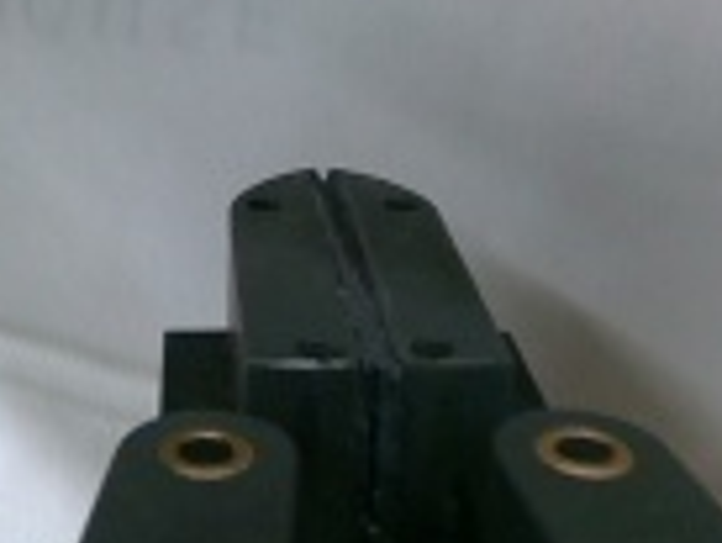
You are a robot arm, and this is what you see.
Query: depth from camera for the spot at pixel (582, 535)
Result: 6.5 centimetres
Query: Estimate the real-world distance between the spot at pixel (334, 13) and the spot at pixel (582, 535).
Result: 7.0 centimetres
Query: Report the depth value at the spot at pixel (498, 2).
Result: 10.8 centimetres
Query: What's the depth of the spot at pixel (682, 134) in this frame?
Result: 10.1 centimetres
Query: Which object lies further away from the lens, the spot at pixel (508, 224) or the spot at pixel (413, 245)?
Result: The spot at pixel (508, 224)
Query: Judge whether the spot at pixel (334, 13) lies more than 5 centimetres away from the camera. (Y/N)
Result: Y
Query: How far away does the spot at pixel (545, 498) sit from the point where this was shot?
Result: 6.8 centimetres
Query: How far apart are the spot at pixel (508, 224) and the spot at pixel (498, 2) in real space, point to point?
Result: 2.2 centimetres
